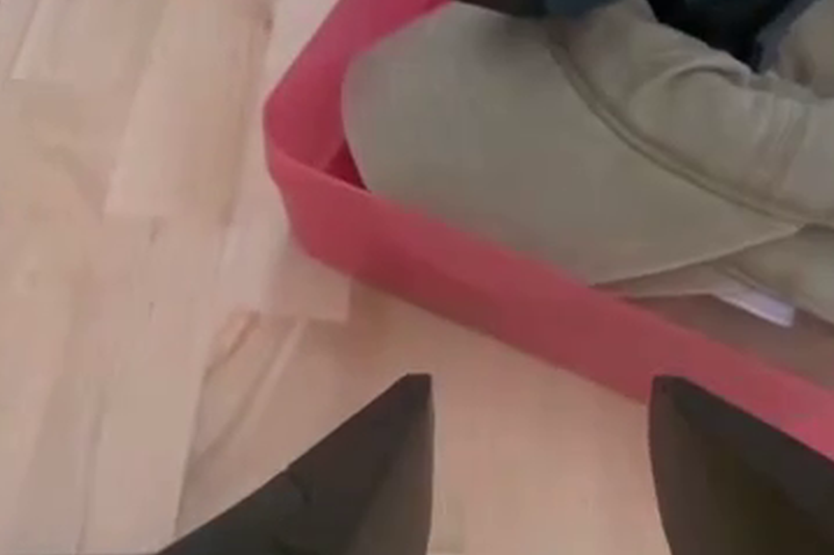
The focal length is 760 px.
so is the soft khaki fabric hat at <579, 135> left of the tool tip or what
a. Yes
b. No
b

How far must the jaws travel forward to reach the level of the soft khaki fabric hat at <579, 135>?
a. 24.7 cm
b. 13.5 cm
b

